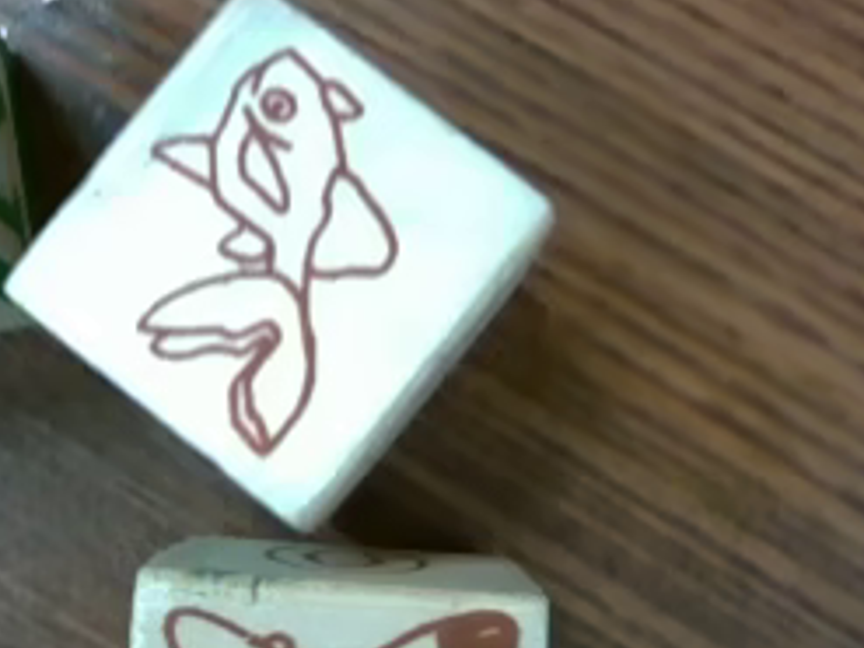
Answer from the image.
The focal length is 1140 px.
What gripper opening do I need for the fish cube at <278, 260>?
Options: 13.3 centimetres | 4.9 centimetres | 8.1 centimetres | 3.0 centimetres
3.0 centimetres
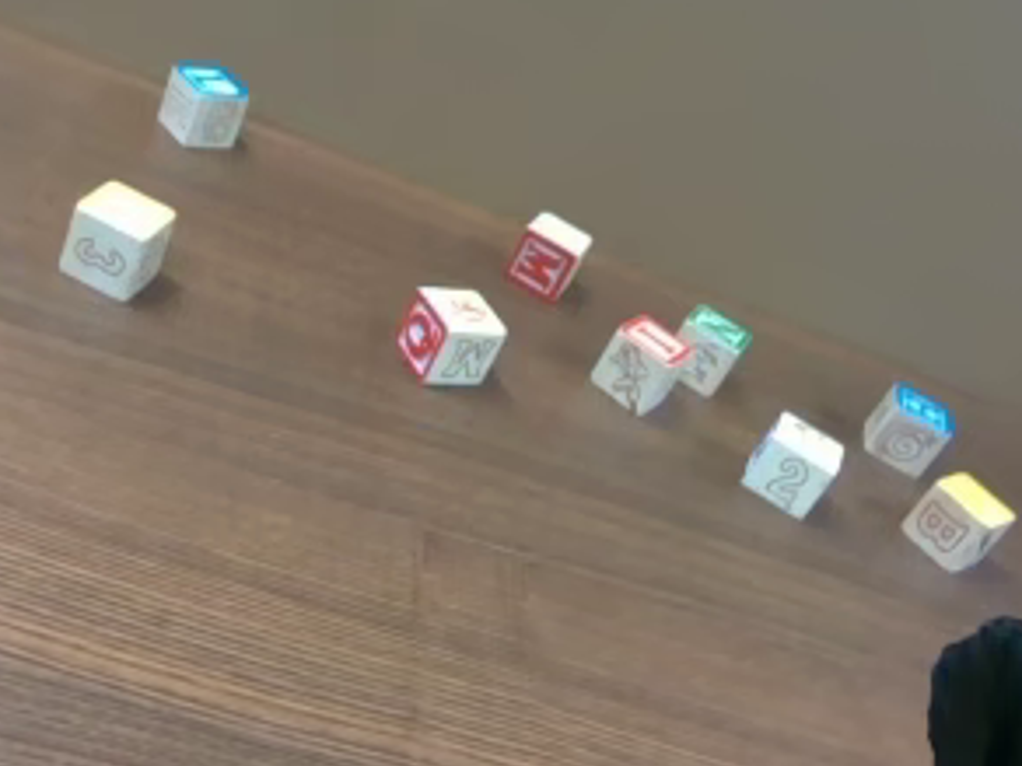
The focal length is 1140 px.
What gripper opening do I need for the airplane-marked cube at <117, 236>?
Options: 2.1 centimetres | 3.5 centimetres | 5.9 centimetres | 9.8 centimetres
3.5 centimetres
